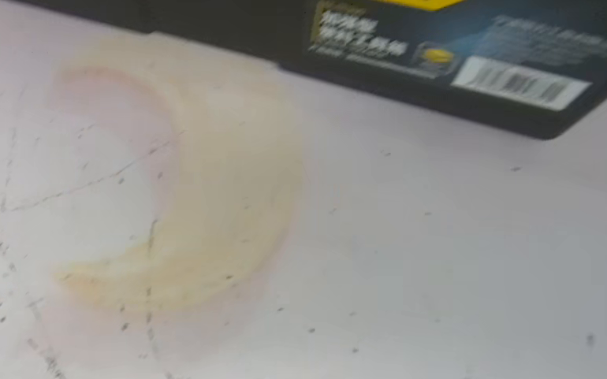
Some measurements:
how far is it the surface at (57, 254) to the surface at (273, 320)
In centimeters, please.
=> Somewhere around 10.9 cm.
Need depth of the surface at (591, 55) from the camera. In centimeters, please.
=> 23.0 cm from the camera.
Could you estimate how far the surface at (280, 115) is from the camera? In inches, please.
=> Approximately 11.1 in.
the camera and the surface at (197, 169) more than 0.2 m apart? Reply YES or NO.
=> YES
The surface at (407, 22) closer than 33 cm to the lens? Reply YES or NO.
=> YES
